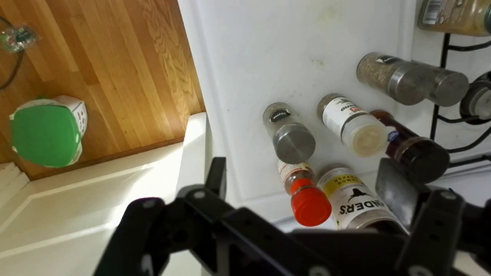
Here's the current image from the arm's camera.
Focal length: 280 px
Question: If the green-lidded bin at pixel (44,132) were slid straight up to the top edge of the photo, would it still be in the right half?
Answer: No

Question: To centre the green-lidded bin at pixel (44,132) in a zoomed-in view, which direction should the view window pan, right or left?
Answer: Left

